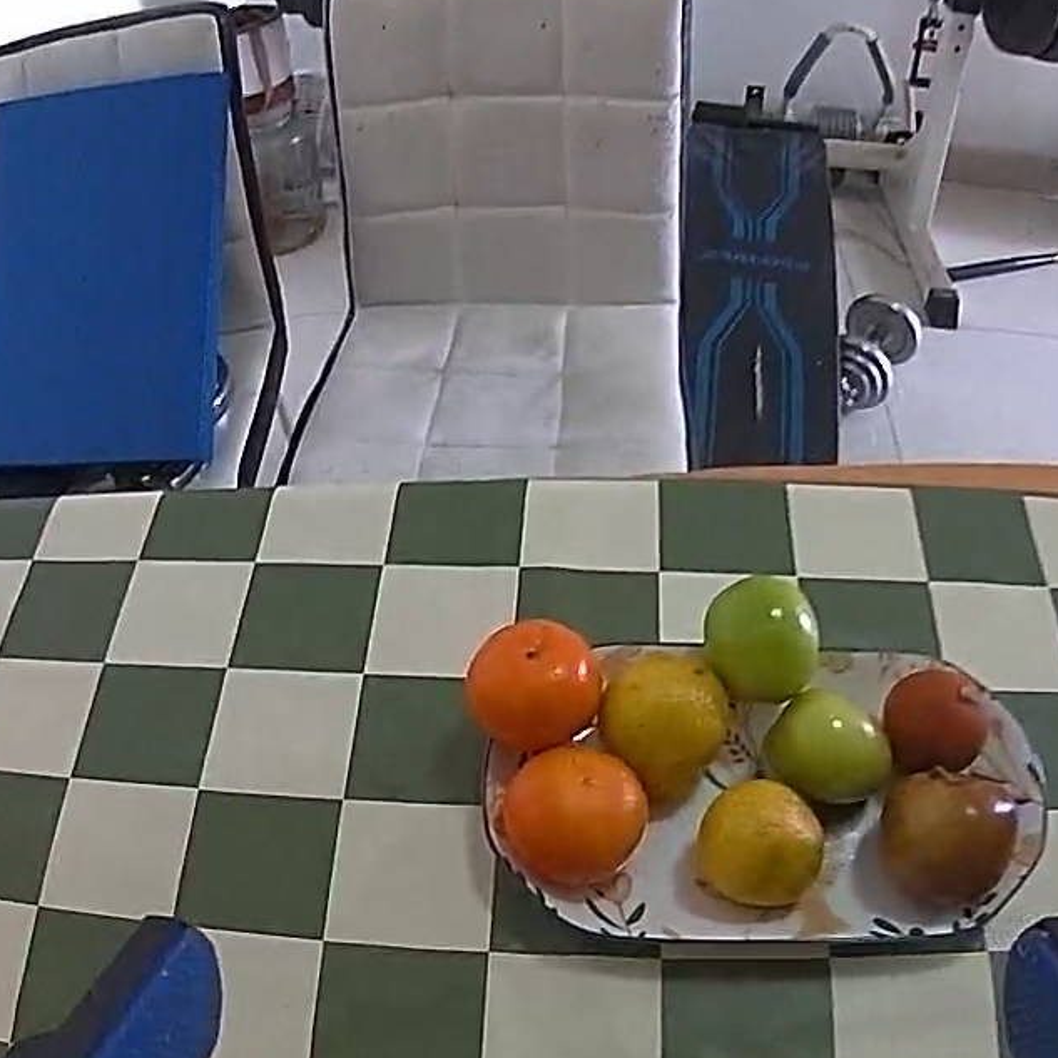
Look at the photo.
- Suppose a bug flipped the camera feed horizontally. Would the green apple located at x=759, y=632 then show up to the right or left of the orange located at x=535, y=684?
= left
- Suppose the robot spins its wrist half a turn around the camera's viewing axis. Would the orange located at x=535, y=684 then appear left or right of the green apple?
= right
